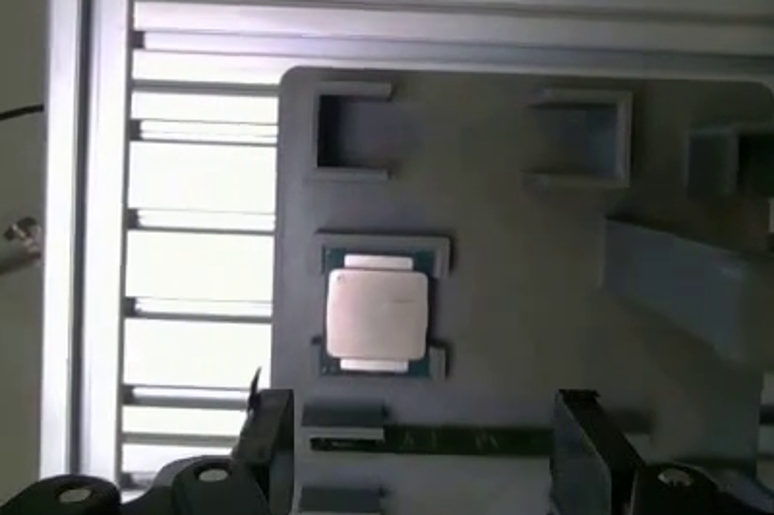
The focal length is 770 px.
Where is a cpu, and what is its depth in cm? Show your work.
Pixel: (380, 310)
Edge pixels: (375, 369), (379, 253)
Apparent size = sqrt((379 - 375)^2 + (369 - 253)^2) = 116 px
Physical size ≈ 4.9 cm
Depth = focal length * physical size / apparent size = 770 * 4.9 / 116 = 32.5 cm
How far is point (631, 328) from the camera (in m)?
0.336
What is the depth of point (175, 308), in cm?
34.4
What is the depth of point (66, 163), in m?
0.337
